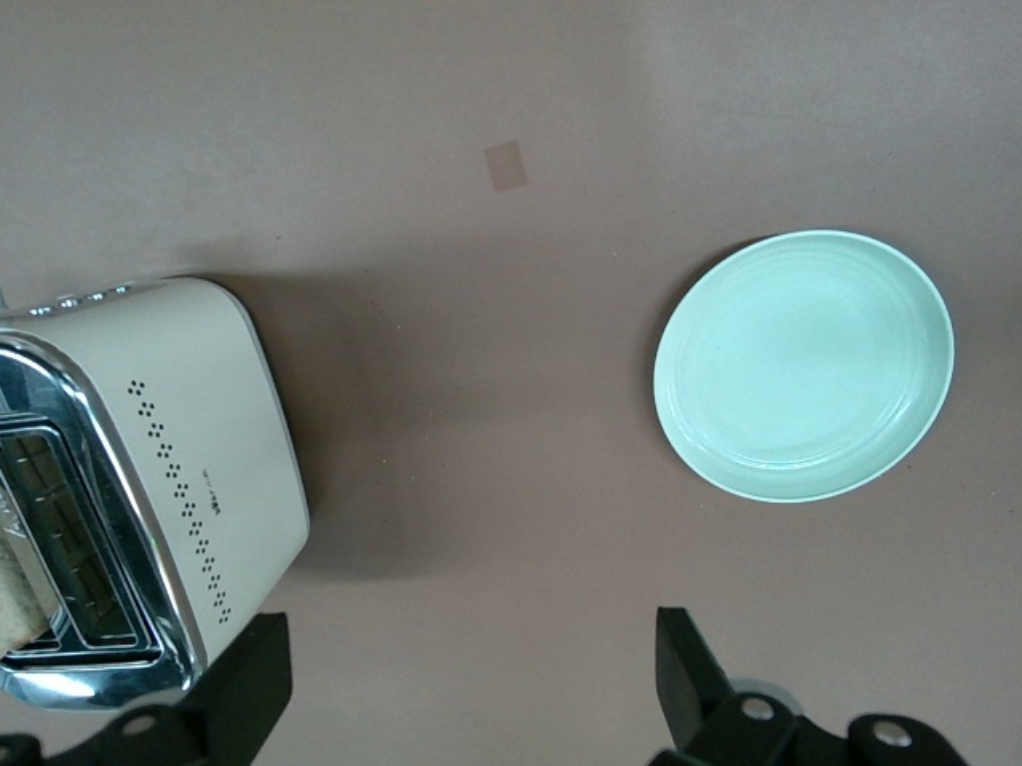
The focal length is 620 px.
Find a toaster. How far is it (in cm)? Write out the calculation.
Pixel: (194, 463)
Edge pixels: (155, 284), (155, 691)
Size in pixels = 691 - 284 = 407 px
Physical size ≈ 26.0 cm
Depth = focal length * physical size / size in pixels = 620 * 26.0 / 407 = 39.6 cm
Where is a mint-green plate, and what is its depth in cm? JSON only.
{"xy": [802, 364], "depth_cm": 43.9}
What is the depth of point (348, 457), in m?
0.514
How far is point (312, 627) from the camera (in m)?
0.586
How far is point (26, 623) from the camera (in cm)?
36.1
